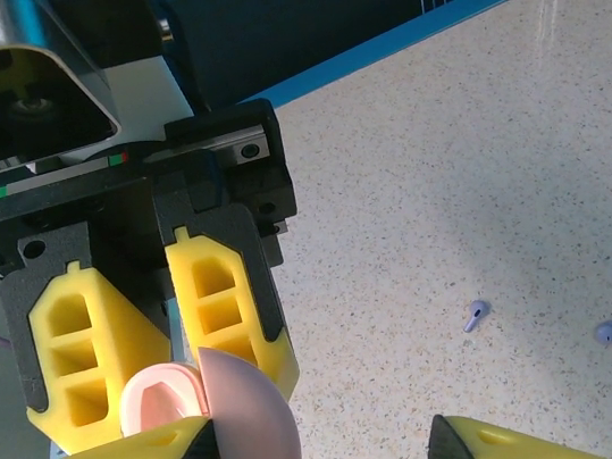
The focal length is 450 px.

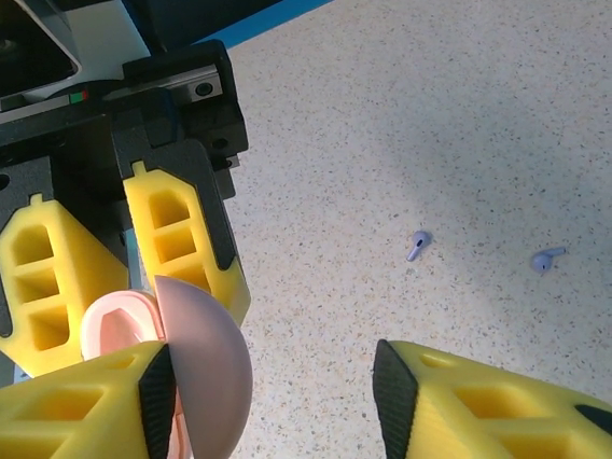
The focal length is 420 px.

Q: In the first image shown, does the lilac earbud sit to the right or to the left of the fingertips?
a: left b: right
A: b: right
